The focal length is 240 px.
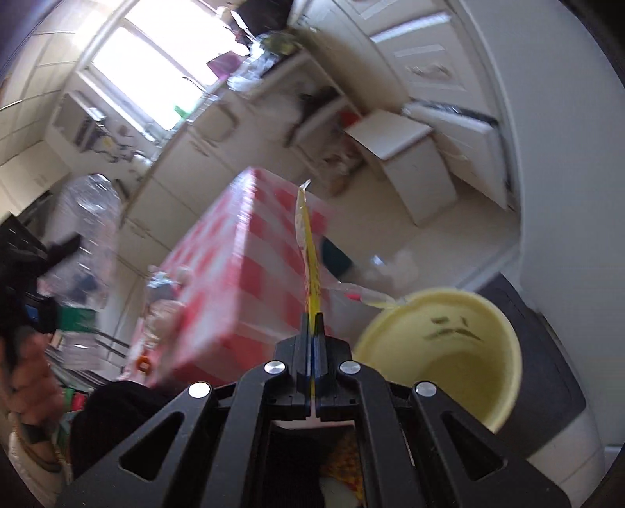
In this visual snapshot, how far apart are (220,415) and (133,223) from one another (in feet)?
5.55

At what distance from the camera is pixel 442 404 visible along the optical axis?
0.06 metres

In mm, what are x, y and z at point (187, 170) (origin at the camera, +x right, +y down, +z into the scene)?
(-706, -513, 1157)

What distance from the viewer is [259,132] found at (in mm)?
1090

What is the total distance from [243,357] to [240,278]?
93 mm

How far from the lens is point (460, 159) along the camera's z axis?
47.3cm

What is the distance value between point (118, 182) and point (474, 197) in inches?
93.51

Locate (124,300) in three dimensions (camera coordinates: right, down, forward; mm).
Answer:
(-1314, 268, 1292)

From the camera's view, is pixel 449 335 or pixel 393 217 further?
pixel 393 217

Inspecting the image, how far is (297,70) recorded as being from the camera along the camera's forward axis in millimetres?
898

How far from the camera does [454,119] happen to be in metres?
0.39

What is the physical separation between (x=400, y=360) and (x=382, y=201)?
2.160 ft

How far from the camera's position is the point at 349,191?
40.49 inches

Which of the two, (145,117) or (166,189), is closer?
(166,189)

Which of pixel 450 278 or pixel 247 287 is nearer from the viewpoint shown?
pixel 247 287

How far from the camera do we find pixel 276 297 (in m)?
0.28

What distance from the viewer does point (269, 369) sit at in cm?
7.7
